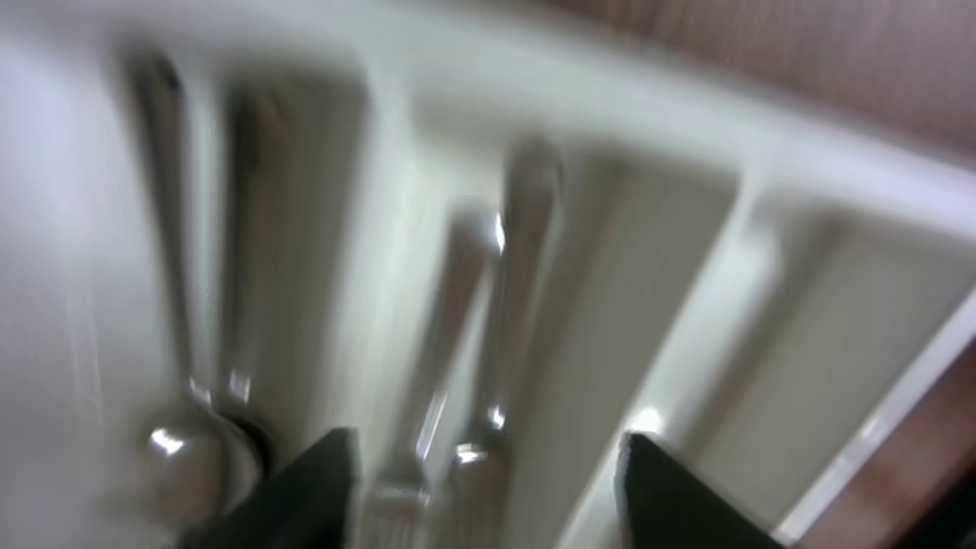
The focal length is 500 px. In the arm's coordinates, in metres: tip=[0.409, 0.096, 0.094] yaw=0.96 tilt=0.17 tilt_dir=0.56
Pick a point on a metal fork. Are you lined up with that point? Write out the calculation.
Metal fork: at (398, 496)
Where the gripper would land: (443, 239)
Gap right in the image ~ -0.027 m
Gap up in the image ~ -0.137 m
Image right, in the arm's axes = (cos(yaw), sin(yaw)) = (cos(0.96), sin(0.96)) = (0.574, 0.819)
Image up, in the arm's axes = (-sin(yaw), cos(yaw)) = (-0.819, 0.574)
Move = gap right * image right + gap up * image up = -0.027 * (0.574, 0.819) + (-0.137) * (-0.819, 0.574) = (0.097, -0.101) m
New position = tip + move = (0.409, 0.096) + (0.097, -0.101) = (0.506, -0.005) m
Distance to move = sqrt(0.097**2 + (-0.101)**2) = 0.140 m
Lined up (within 0.02 m)? 0.140 >= 0.02, so no
